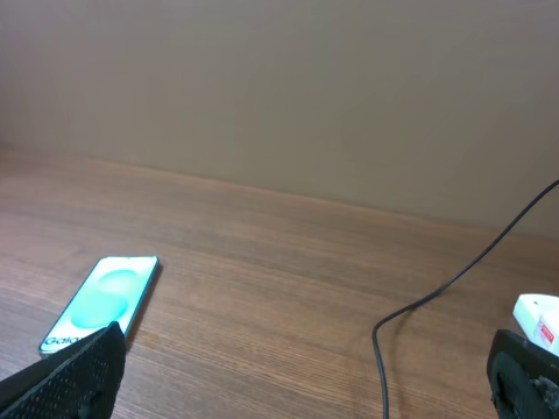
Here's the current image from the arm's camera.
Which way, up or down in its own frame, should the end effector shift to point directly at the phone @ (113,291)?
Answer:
The gripper should go down.
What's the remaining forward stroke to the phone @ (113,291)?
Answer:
Roughly 9.5 inches.
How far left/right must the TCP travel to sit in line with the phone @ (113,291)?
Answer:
Best guess: 7.9 inches to the left.
